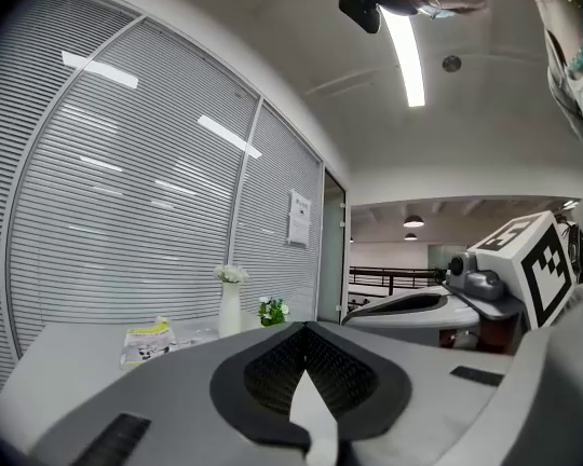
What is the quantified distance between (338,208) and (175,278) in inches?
101.77

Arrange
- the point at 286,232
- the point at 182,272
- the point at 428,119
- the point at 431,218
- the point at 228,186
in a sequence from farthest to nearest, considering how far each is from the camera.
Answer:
1. the point at 431,218
2. the point at 428,119
3. the point at 286,232
4. the point at 228,186
5. the point at 182,272

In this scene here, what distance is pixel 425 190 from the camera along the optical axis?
2.014m

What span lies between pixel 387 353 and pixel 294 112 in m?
2.051

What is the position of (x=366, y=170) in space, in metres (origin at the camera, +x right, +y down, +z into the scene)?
(1.384, -1.175, 2.735)

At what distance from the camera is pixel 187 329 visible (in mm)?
604

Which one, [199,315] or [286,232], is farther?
[286,232]

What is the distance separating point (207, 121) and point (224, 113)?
0.511 feet

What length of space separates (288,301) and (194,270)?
88.8 cm

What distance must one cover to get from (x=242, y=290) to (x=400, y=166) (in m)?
2.984

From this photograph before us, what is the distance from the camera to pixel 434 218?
3.493 m

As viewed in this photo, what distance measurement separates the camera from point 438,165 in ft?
6.258

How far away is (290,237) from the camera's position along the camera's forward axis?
1.445 metres

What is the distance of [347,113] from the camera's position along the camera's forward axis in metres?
2.404

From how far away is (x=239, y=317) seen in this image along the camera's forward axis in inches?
24.63

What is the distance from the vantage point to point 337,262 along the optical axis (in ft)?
8.444

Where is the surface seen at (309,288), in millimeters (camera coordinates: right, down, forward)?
(189, 604, 1685)

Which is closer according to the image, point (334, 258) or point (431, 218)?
point (334, 258)

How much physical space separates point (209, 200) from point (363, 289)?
3.542 metres

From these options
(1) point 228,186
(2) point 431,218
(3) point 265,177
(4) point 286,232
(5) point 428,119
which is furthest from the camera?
(2) point 431,218

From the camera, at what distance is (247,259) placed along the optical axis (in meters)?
1.081

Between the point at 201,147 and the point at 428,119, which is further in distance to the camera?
the point at 428,119

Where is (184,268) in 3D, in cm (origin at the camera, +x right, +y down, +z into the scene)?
(-55.9, 17.8, 75.6)
